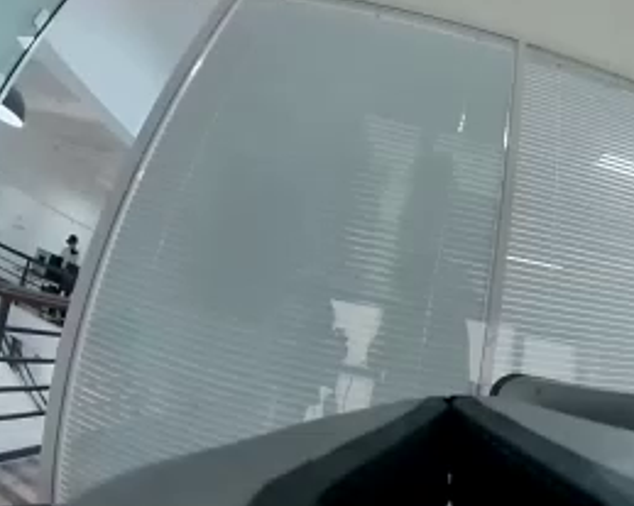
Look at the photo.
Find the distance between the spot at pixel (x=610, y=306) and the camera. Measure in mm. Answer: Approximately 813 mm.
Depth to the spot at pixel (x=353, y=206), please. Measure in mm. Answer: 1018 mm, roughly.
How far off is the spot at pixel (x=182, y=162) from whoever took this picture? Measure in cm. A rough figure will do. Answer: It's about 115 cm away.
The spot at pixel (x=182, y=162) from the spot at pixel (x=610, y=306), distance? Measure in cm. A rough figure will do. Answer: Estimated: 134 cm.
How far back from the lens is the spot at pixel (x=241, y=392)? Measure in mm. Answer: Roughly 944 mm from the viewpoint.
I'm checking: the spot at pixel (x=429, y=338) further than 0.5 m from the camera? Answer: yes
